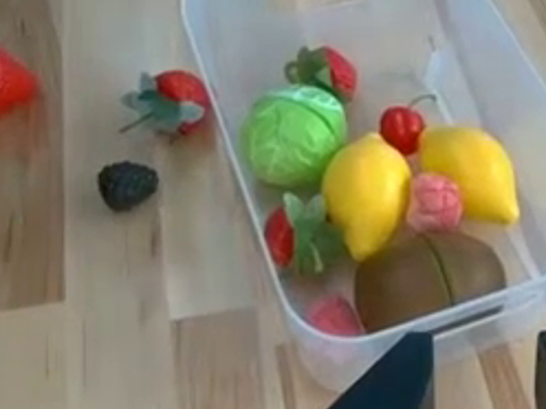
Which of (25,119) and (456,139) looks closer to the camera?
(456,139)

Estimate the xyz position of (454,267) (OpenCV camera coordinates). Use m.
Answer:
(0.077, 0.026, 0.295)

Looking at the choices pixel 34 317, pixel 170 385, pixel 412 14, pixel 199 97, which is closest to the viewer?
pixel 170 385

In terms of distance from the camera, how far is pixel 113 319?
338mm

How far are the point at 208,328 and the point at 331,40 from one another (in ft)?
0.58

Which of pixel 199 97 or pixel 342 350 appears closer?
pixel 342 350

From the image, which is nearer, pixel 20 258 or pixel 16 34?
pixel 20 258

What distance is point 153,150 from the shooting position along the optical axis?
38.9cm

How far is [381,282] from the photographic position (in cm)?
30.1

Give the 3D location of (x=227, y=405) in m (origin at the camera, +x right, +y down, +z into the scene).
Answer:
(-0.018, 0.086, 0.311)

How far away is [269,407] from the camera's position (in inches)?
12.16

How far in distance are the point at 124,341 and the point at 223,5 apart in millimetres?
170

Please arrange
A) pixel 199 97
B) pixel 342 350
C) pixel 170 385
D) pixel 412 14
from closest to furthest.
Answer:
1. pixel 342 350
2. pixel 170 385
3. pixel 199 97
4. pixel 412 14

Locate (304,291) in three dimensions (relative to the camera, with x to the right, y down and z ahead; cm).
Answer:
(1.6, 4.1, 33.8)

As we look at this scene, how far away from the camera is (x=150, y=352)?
0.33m

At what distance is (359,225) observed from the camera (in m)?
0.32

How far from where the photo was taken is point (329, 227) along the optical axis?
1.080 feet

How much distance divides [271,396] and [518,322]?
0.11 m

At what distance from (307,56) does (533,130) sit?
12.2 centimetres

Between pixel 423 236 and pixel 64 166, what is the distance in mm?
186

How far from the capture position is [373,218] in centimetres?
31.6

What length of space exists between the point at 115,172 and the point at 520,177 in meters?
0.20

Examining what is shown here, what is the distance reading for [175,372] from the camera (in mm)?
321
